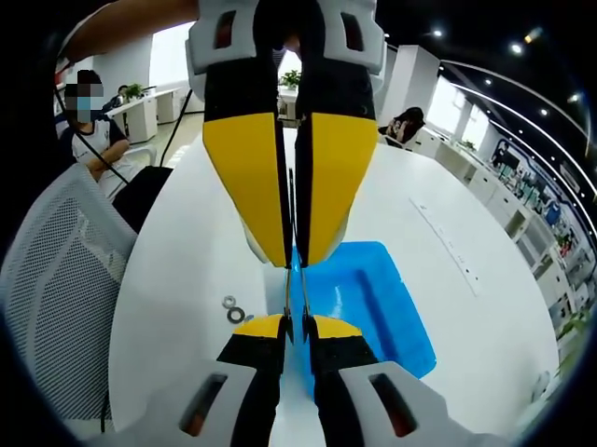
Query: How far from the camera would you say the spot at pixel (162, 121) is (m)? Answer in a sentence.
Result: The spot at pixel (162, 121) lies at roughly 2.777 metres from the camera.
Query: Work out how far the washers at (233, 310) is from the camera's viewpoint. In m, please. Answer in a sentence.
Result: The washers at (233, 310) has a depth from the camera of 0.193 metres.
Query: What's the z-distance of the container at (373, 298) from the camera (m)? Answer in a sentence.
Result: From the lens, the container at (373, 298) is about 0.226 metres away.
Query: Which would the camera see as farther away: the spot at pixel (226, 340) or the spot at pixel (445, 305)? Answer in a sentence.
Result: Between the spot at pixel (226, 340) and the spot at pixel (445, 305), the object deeper in the scene is the spot at pixel (445, 305).
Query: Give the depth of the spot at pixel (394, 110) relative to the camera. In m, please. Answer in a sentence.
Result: Measured from the camera, the spot at pixel (394, 110) is 3.177 metres away.
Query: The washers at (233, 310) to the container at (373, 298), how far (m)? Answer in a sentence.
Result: The washers at (233, 310) and the container at (373, 298) are 0.168 metres apart.
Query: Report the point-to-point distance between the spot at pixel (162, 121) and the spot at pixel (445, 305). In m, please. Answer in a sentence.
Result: The estimated distance from the spot at pixel (445, 305) to the spot at pixel (162, 121) is 4.482 metres.
